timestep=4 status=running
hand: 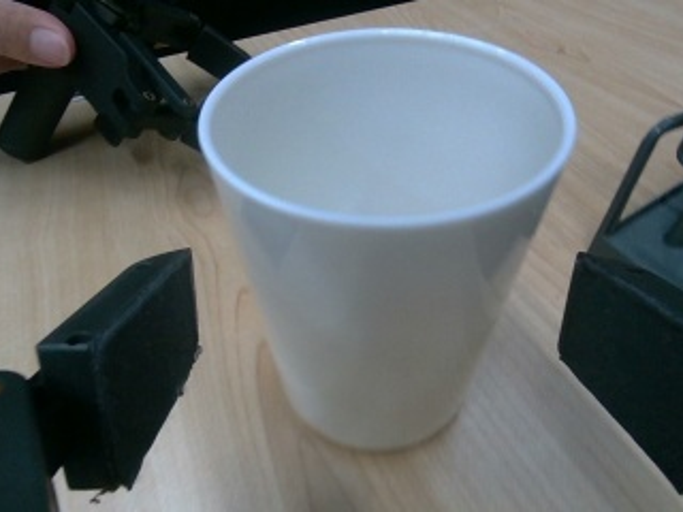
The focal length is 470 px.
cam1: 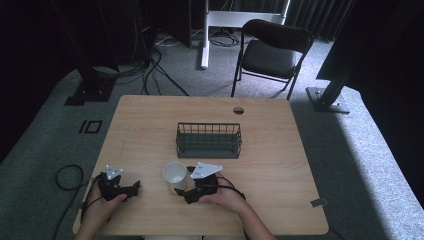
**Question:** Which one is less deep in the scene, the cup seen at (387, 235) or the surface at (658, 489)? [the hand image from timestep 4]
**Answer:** cup seen at (387, 235)

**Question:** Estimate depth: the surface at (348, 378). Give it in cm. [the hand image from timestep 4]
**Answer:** 11.1

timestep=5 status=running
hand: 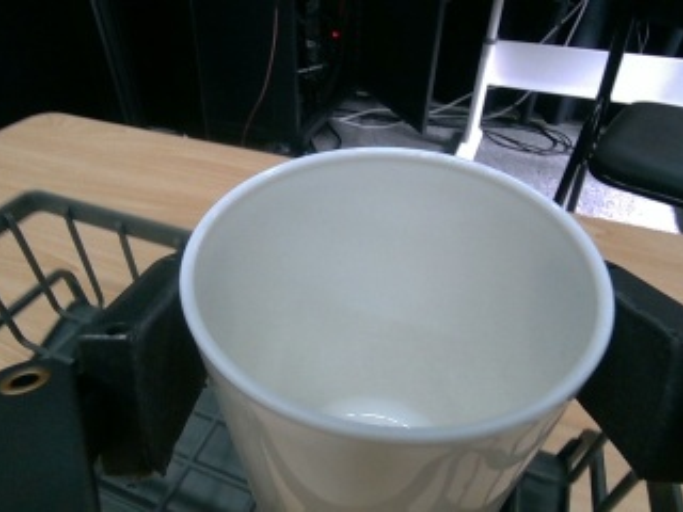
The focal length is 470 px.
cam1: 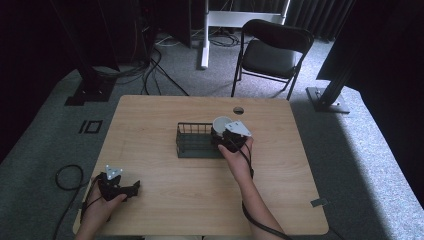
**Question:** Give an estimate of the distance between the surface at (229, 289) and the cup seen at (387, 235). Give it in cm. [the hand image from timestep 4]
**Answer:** 13.5

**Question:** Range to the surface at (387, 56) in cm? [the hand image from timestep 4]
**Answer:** 12.2

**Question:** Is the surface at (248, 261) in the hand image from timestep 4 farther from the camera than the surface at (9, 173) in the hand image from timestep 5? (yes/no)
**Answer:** no

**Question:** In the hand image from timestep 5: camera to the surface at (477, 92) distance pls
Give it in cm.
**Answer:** 163.9

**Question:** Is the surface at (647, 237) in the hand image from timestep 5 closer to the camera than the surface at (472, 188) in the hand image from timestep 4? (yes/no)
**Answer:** no

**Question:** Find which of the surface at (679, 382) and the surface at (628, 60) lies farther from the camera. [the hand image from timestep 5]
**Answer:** surface at (628, 60)

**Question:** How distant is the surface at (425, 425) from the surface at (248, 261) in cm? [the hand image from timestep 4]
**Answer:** 7.5

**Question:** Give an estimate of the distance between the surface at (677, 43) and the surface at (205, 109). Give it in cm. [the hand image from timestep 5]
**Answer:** 163.2

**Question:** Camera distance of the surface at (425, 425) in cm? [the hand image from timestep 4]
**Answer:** 13.5

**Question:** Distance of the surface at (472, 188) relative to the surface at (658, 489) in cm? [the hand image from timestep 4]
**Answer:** 10.4

